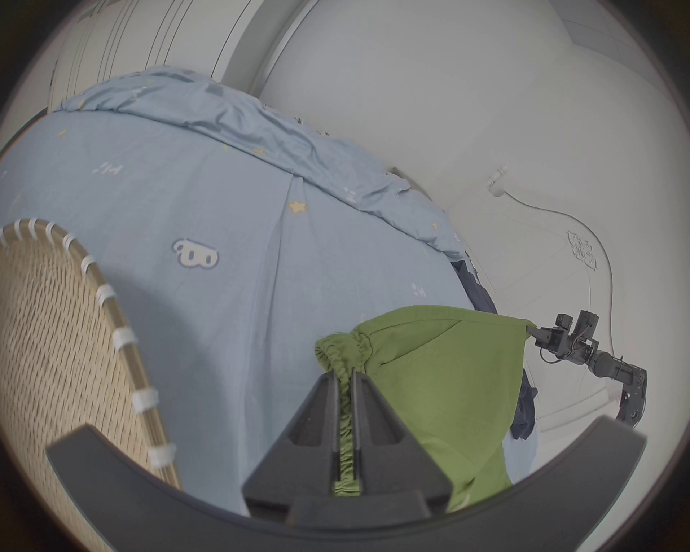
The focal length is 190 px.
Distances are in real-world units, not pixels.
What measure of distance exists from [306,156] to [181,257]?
1.174ft

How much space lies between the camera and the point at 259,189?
279 mm

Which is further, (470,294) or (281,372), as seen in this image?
(470,294)

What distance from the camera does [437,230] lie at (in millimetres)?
643

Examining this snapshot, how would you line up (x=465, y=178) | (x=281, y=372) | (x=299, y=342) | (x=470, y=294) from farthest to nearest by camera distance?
(x=465, y=178), (x=470, y=294), (x=299, y=342), (x=281, y=372)

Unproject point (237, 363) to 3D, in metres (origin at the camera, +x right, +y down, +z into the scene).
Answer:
(-0.091, 0.074, 0.136)

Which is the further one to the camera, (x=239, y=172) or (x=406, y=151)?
(x=406, y=151)

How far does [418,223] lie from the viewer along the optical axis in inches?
22.99

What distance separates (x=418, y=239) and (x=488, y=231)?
71.9 centimetres

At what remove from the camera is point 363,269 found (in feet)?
1.052

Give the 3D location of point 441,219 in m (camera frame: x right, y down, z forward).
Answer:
(0.405, -0.236, 0.715)

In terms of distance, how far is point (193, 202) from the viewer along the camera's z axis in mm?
192

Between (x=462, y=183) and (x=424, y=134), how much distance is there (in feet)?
1.595

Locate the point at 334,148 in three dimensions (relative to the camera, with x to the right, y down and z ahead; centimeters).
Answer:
(-3.1, -37.4, 48.3)

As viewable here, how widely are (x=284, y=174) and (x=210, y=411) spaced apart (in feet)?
1.324

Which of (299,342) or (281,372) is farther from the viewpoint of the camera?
(299,342)

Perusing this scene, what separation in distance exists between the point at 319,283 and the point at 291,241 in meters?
0.073

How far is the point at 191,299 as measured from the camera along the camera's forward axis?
5.56 inches

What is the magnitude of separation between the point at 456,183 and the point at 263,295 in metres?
1.658

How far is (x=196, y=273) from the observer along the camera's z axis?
0.156 m

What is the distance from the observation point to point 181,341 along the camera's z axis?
0.118m

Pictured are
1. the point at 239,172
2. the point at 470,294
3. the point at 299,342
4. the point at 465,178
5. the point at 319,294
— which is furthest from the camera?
the point at 465,178

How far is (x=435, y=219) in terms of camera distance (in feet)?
2.181
